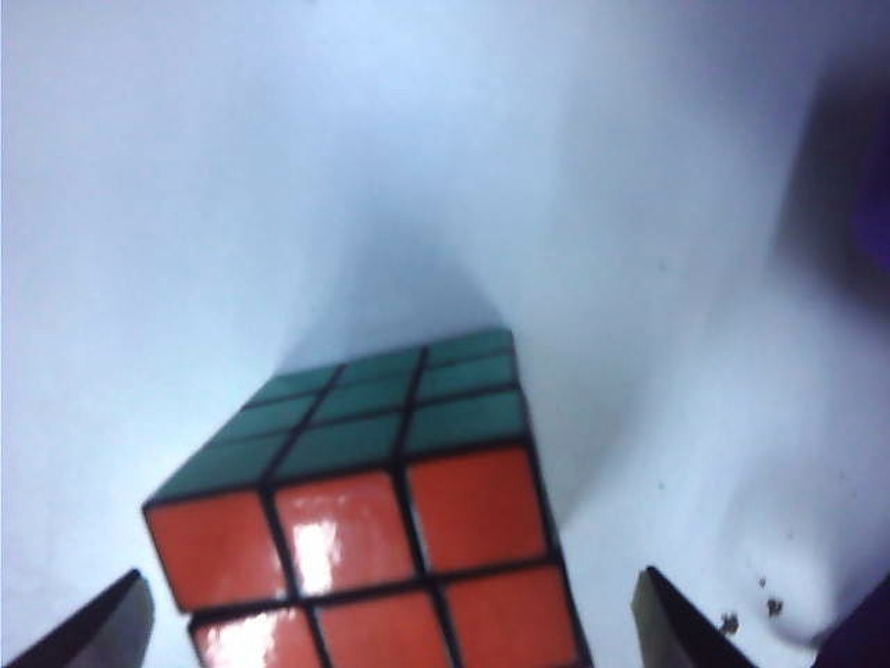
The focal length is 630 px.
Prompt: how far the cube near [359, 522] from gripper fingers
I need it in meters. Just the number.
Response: 0.012

